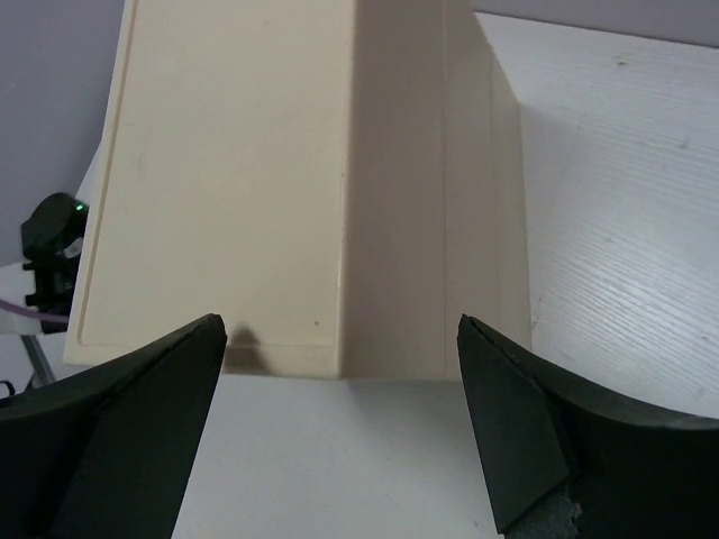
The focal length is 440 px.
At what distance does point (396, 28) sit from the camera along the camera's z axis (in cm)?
17.4

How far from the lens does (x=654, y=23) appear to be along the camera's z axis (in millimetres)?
305

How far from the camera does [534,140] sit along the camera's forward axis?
1.151 feet

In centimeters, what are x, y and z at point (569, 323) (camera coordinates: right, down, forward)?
(15.0, 3.4, 31.3)

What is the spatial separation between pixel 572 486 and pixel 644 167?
30.5 cm

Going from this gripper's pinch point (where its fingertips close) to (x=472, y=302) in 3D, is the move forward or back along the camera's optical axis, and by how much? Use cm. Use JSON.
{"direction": "forward", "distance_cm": 7.2}

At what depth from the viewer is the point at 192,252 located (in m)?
0.18

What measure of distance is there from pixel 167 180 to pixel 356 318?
119 mm

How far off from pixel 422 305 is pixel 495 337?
56 millimetres

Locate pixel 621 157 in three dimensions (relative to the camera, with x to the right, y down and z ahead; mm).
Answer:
(189, -85, 314)

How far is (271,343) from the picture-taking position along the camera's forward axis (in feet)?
0.47

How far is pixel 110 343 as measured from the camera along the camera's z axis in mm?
196

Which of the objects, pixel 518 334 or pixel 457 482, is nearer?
pixel 518 334

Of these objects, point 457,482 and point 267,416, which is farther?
point 267,416

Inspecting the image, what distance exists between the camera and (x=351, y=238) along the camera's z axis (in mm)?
138

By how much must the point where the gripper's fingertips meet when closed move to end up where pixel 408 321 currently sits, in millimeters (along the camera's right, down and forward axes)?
(24, 0, 15)

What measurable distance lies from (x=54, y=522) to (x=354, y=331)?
0.274ft

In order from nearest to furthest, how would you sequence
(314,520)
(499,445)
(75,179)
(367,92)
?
(499,445)
(367,92)
(314,520)
(75,179)

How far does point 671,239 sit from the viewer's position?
28.8cm

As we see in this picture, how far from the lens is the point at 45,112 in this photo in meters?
0.77

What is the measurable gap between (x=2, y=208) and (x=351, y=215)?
91.7cm

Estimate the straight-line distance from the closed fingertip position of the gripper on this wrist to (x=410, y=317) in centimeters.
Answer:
3.1

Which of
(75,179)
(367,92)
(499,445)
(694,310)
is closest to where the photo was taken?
(499,445)

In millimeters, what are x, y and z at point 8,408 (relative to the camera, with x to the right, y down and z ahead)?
(-57, 22, 71)

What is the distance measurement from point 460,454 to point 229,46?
311 mm

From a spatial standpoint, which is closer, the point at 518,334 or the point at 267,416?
the point at 518,334

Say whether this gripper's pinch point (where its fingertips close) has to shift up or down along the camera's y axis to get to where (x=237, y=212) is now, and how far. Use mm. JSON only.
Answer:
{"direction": "up", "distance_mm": 40}
